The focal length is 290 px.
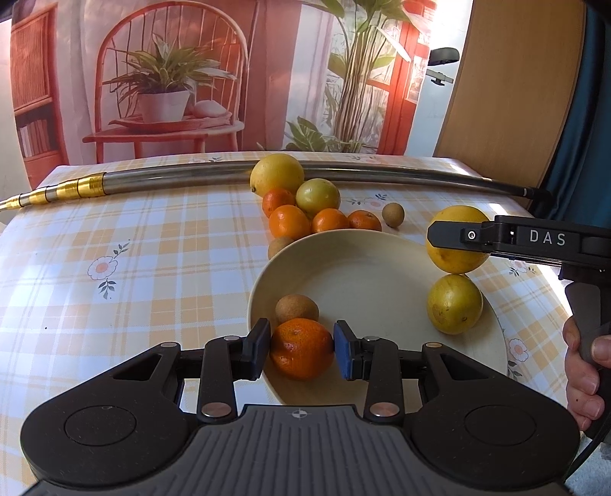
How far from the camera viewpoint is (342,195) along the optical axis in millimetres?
362

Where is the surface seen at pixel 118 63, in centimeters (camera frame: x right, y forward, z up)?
(-44.9, 47.7, 48.1)

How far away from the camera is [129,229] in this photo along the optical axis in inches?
10.17

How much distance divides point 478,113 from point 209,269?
722 mm

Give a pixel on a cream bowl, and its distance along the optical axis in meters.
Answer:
(366, 267), 0.250 meters

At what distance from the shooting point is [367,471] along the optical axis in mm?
41

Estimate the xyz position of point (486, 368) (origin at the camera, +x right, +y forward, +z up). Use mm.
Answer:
(58, 70, -35)

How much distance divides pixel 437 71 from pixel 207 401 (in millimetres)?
1120

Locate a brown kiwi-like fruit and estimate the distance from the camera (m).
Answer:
(297, 308), 0.181 m

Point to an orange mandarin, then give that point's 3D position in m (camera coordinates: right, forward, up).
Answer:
[301,352], at (0.001, 0.133, -0.046)

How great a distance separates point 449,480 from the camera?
35mm

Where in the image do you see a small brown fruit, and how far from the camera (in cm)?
(393, 215), 30.9 cm

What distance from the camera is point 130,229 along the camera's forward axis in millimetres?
259

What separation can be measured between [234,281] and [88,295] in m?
0.130

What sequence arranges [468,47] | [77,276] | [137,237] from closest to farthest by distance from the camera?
1. [77,276]
2. [137,237]
3. [468,47]

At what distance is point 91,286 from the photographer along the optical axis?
0.646 ft

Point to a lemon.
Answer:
(458,255)

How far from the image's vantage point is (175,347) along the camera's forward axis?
8.9 cm

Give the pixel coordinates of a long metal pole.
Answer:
(172,179)

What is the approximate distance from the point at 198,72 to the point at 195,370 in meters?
0.716

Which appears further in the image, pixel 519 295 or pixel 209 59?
pixel 209 59

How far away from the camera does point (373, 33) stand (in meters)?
0.557

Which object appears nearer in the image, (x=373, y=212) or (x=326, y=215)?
(x=326, y=215)
